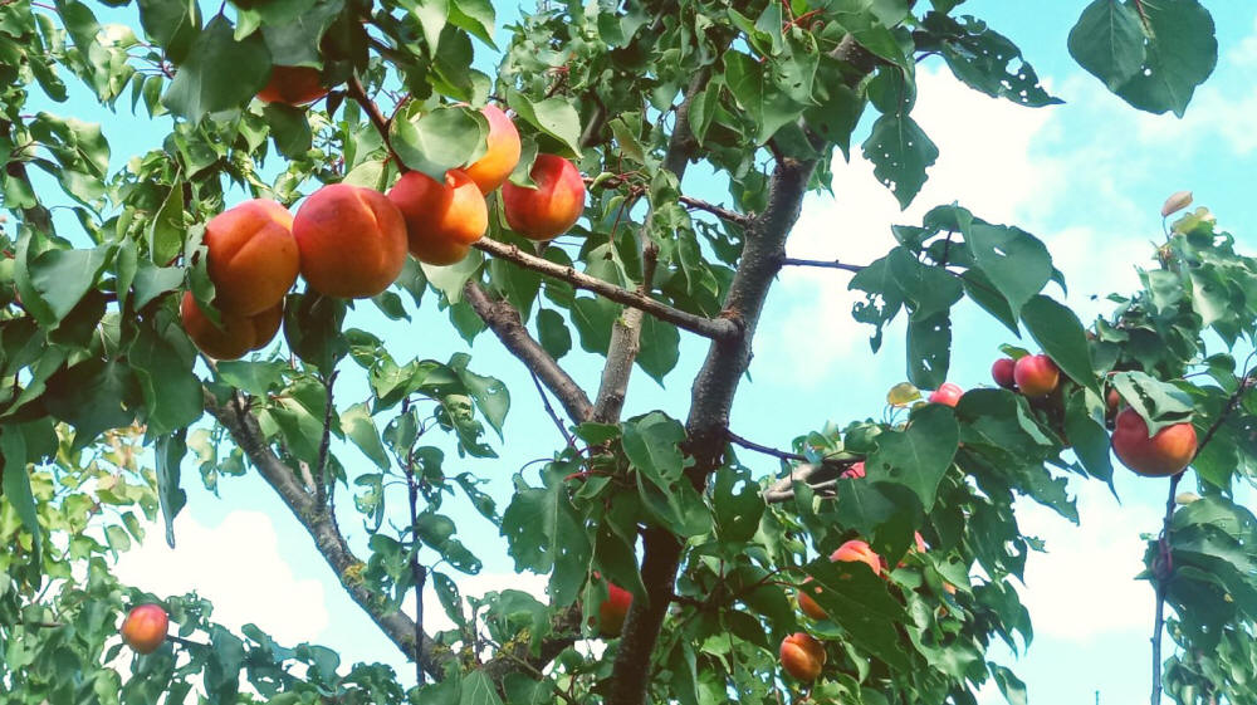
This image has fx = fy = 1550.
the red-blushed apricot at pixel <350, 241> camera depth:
26.1in
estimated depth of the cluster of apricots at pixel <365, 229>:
26.1in
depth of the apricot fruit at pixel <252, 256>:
25.6in
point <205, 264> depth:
25.2in
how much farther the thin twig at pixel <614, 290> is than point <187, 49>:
6.3in
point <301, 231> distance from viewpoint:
26.6in
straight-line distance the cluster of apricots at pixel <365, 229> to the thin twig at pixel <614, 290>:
6.0in
